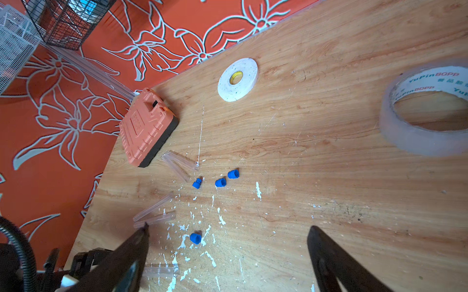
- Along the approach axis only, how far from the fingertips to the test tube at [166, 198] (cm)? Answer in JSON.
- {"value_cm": 25.3}
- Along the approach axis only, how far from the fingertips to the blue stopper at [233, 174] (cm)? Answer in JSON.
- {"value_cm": 20.1}
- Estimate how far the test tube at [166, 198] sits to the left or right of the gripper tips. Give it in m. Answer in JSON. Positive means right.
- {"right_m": -0.163}
